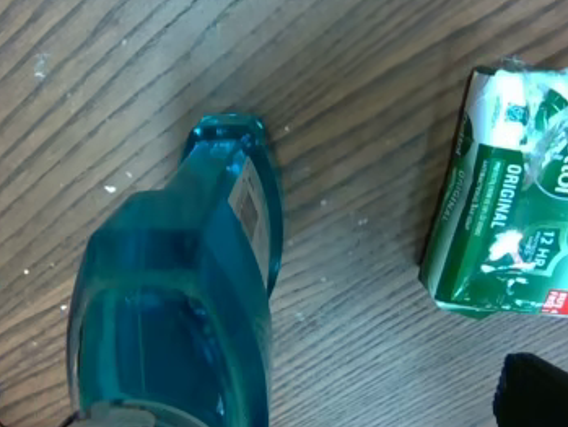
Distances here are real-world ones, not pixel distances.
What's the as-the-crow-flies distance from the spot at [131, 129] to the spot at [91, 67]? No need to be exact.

1 in

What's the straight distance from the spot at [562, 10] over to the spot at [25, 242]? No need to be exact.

9 in

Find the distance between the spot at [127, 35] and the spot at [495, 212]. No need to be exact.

6 in

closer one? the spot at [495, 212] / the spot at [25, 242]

the spot at [495, 212]

